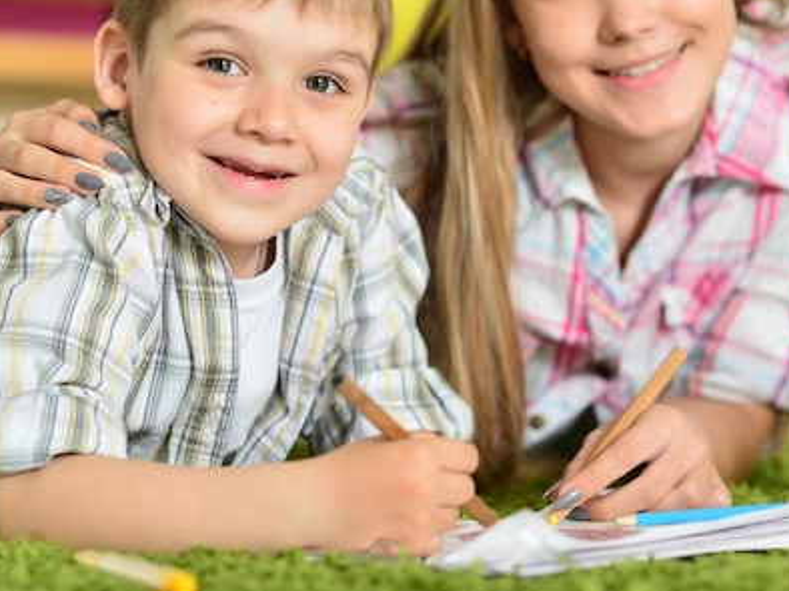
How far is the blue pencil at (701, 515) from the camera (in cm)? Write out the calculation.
Edge pixels: (623, 519), (779, 506)
Actual span parallel to the image plane ≈ 9.9 cm
Span in pixels = √((779 − 623)² + (519 − 506)²) = 157 px
Focal length ≈ 1650 px
Distance = focal length × actual span ÷ span in pixels = 1650 × 9.9 ÷ 157 = 104.0 cm
